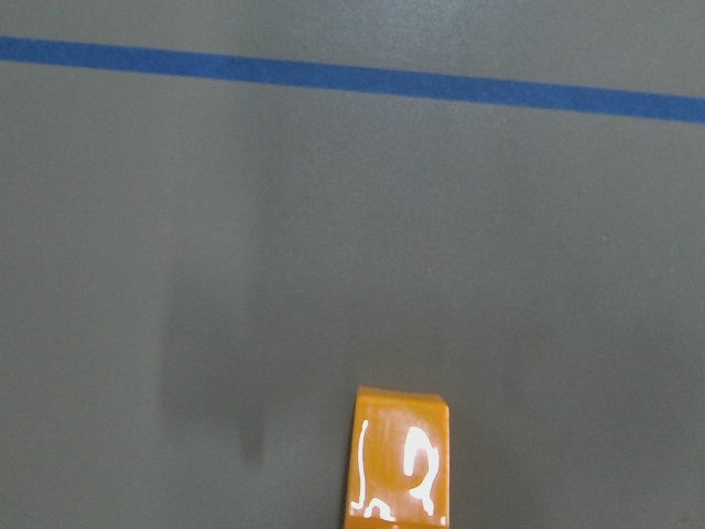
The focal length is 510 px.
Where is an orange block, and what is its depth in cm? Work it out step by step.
Location: (400, 451)
Opposite edges: (350, 458), (448, 458)
Size in the image = 448 - 350 = 98 px
Actual size ≈ 3.1 cm
Distance = focal length · actual size / size in the image = 510 · 3.1 / 98 = 16.1 cm
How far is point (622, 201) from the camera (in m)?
0.192
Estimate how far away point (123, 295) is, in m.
0.191
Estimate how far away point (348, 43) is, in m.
0.198
